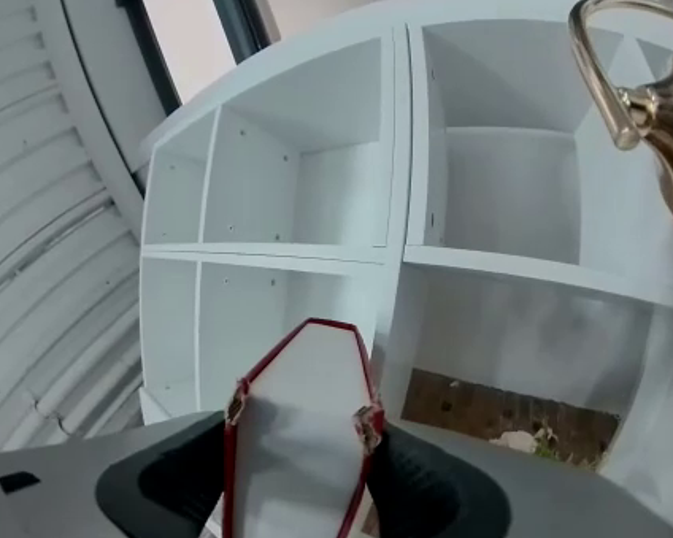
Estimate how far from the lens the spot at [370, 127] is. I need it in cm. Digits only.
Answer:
47.2
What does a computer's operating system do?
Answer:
It manages the computer's hardware and lets other programs run on it.
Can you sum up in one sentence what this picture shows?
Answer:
A gripper is holding a white object with worn red edges in front of a white shelving unit with mostly empty square compartments.
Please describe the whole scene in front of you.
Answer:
Your dark gripper fingers are holding a white object with red, worn edges in front of a white shelving unit with open compartments. A shiny, gold-toned metal object with a curved handle is at the top right, and a pale ridged surface is on the left. Through a lower compartment, a brown surface with a pale object and some greenish bits can be seen.
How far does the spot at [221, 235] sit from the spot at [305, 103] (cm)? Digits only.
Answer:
29.3
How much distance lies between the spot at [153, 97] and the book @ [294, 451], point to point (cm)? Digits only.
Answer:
189.1
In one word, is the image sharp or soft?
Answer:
Soft
